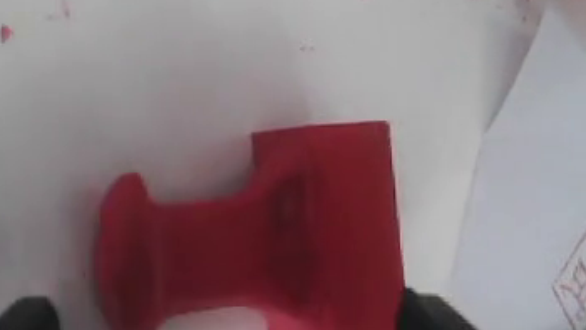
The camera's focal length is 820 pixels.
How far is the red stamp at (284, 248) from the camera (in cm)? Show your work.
Real size ≈ 5.6 cm
Edge pixels: (93, 263), (398, 240)
Size in pixels = √((398 - 93)² + (263 - 240)²) = 306 px
Depth = focal length · real size / size in pixels = 820 · 5.6 / 306 = 15.0 cm
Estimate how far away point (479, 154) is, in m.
0.21
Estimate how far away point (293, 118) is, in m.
0.17
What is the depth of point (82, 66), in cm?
14.8
